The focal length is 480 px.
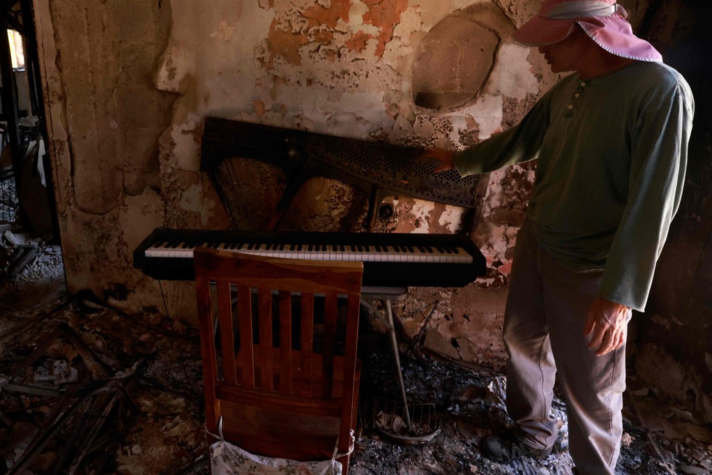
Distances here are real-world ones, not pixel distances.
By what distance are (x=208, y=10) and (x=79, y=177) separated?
57.1 inches

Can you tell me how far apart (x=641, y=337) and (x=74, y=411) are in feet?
10.8

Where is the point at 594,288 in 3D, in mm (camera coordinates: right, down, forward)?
(866, 184, 1988)

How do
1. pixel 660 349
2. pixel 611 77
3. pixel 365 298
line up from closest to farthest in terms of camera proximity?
pixel 611 77
pixel 365 298
pixel 660 349

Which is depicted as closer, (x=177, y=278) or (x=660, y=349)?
(x=177, y=278)

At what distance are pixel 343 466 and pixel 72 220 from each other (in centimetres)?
263

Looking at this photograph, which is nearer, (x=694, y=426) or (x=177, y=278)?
(x=177, y=278)

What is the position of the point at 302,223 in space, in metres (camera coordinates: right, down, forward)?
(-0.36, -0.09, 3.05)

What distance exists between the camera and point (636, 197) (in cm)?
174

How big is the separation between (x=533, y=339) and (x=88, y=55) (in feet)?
9.87

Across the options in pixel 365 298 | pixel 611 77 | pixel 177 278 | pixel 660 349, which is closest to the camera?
pixel 611 77

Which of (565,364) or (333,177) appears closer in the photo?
(565,364)

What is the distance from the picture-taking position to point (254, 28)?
2.70 meters

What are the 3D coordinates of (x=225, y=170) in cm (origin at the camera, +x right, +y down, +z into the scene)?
(-84, -43, 296)

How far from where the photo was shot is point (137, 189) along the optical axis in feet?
10.2

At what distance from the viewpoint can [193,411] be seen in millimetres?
2590

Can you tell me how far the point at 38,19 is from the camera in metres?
2.70

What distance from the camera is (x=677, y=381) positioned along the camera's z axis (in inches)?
120

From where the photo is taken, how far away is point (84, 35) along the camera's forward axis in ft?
9.01

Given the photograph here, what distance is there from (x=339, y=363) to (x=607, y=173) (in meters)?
1.19

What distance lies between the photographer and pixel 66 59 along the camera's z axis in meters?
2.79

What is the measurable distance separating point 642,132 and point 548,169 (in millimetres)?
445

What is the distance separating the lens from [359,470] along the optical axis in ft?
7.76
